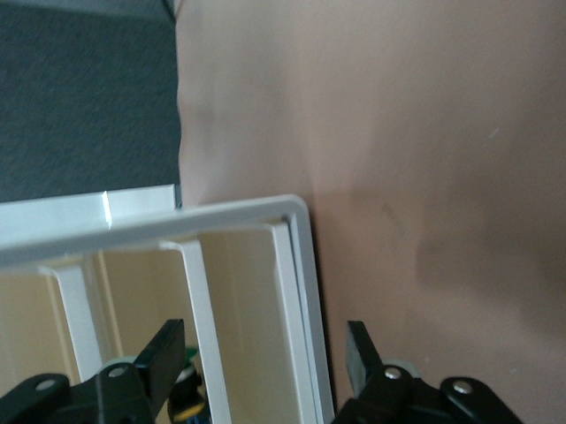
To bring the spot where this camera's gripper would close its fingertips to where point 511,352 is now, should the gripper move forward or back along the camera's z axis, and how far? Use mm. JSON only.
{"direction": "back", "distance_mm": 27}

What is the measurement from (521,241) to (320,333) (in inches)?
6.68

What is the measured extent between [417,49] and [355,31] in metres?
0.047

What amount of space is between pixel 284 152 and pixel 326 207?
2.69 inches

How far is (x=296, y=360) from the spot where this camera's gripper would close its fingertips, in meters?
0.109

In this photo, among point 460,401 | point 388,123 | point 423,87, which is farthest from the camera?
point 388,123

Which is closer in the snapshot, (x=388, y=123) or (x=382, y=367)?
(x=382, y=367)

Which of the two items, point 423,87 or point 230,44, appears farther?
point 230,44

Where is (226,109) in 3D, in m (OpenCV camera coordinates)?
(-0.066, -0.118, 0.380)

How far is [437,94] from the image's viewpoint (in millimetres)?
150

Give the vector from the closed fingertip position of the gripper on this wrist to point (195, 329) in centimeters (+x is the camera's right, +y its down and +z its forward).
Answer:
(-4.9, 1.3, 6.1)

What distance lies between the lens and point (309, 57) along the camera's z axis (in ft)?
0.758

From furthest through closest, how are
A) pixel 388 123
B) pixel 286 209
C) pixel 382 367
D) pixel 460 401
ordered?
pixel 286 209, pixel 388 123, pixel 382 367, pixel 460 401

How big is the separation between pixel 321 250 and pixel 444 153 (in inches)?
4.85

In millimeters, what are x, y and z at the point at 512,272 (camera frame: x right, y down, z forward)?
(88, 22, 133)

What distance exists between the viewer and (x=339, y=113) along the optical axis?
0.212 metres

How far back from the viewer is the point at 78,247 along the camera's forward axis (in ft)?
0.612

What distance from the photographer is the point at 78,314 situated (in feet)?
0.632

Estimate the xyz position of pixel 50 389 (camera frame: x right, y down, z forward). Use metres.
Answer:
(-0.070, 0.052, 0.101)

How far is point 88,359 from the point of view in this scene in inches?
7.69

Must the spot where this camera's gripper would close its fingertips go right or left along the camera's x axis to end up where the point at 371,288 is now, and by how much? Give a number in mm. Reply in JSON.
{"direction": "right", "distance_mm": 63}

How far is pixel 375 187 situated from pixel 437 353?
0.301ft

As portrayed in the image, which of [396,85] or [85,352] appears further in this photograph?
[85,352]

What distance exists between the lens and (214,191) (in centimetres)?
46.7

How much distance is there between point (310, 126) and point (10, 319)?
0.254 m

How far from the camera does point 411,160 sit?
16.8cm

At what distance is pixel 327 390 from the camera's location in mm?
267
